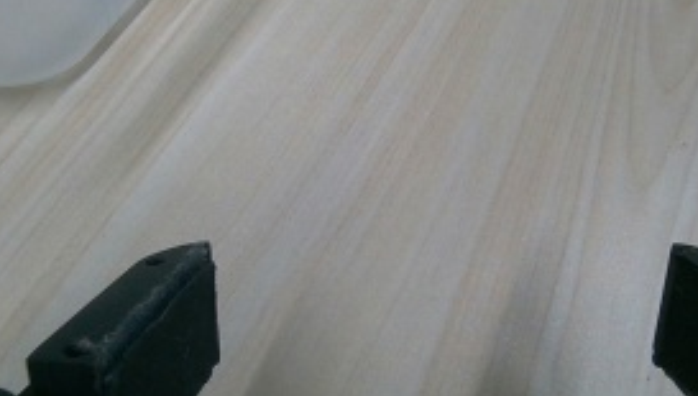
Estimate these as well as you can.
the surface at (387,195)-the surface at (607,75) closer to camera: surface at (387,195)
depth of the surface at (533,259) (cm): 13.9
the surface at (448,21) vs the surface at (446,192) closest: surface at (446,192)
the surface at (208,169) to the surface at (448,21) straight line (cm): 9.0
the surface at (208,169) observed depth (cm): 14.8
